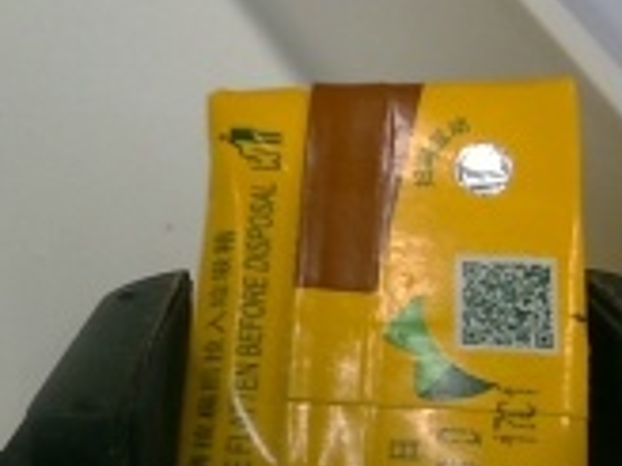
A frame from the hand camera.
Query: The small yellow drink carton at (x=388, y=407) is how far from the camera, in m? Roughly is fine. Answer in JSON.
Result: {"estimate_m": 0.09}
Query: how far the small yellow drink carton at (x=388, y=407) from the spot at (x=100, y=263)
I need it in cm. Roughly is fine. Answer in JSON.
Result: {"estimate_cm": 13}
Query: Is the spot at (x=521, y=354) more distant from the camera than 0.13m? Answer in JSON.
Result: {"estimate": false}
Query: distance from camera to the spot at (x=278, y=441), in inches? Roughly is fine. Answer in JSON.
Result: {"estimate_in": 4}
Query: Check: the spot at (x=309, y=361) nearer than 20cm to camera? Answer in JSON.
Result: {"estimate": true}
